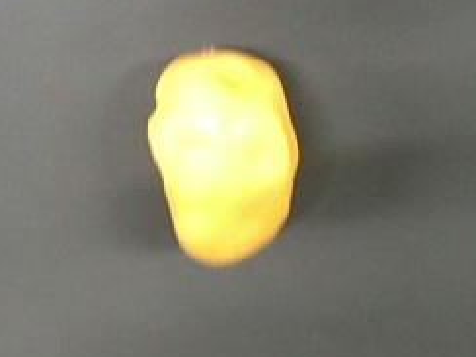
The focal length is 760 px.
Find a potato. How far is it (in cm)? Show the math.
Location: (223, 155)
Opposite edges: (199, 52), (253, 253)
Size in the image = √((253 − 199)² + (253 − 52)²) = 208 px
Real size ≈ 9.0 cm
Depth = focal length × real size / size in the image = 760 × 9.0 / 208 = 32.9 cm
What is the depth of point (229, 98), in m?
0.31
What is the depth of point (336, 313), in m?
0.39
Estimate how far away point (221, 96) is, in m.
0.31
